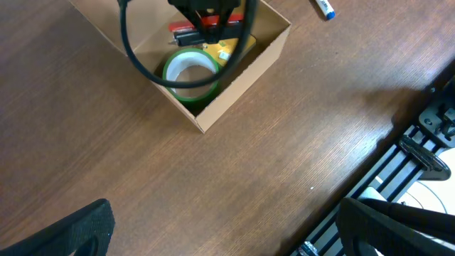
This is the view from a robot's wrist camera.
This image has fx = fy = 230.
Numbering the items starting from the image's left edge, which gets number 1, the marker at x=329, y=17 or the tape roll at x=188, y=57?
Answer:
The tape roll.
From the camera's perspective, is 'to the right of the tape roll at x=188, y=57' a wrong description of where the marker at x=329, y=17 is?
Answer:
No.
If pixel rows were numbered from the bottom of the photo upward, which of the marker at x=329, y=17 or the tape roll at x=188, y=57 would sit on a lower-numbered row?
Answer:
The tape roll.
